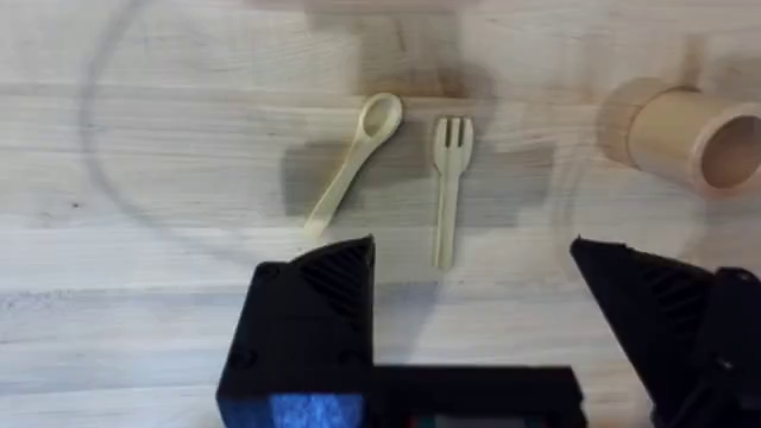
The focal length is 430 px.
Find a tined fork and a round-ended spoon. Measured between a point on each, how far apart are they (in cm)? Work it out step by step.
Tined fork: at (448, 189), depth ≈ 30.5 cm
Round-ended spoon: at (354, 159), depth ≈ 28.5 cm
Offset in the image plane ≈ 6.8 cm
Depth offset = 30.5 − 28.5 = 2.0 cm
Straight-line distance = √(offset in the image plane² + depth offset²) = √(6.8² + 2.0²) = 7.1 cm
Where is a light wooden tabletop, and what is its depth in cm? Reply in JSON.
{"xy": [142, 296], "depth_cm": 30.8}
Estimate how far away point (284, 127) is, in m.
0.28
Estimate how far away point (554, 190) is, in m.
0.32
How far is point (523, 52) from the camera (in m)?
0.28
